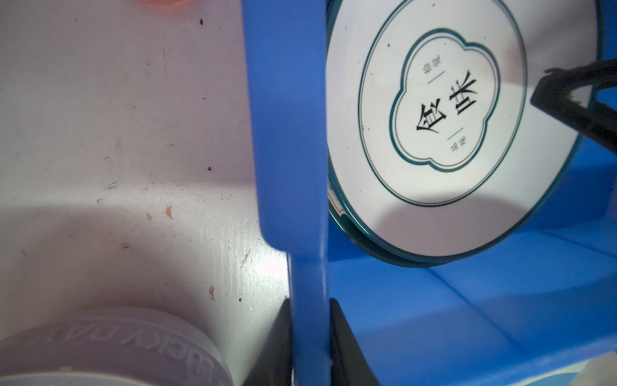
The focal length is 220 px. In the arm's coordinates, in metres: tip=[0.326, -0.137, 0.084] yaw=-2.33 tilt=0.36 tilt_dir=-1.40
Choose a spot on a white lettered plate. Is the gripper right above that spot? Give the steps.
White lettered plate: pixel (448, 158)
Spot straight below the gripper: (308, 314)
Gap right in the picture ≈ 0.109 m
Gap up in the picture ≈ 0.059 m
Picture right, in the arm's axes = (cos(yaw), sin(yaw)) = (cos(-2.33), sin(-2.33)) = (-0.688, -0.725)
Picture up, in the arm's axes = (-sin(yaw), cos(yaw)) = (0.725, -0.688)
Move = gap right × picture right + gap up × picture up = 0.109 × (-0.688, -0.725) + 0.059 × (0.725, -0.688) = (-0.032, -0.120) m
New position = tip + move = (0.326, -0.137) + (-0.032, -0.120) = (0.294, -0.257) m
Length of the move = √((-0.032)² + (-0.120)²) = 0.124 m
Lined up (within 0.02 m)? 0.124 ≥ 0.02, so no
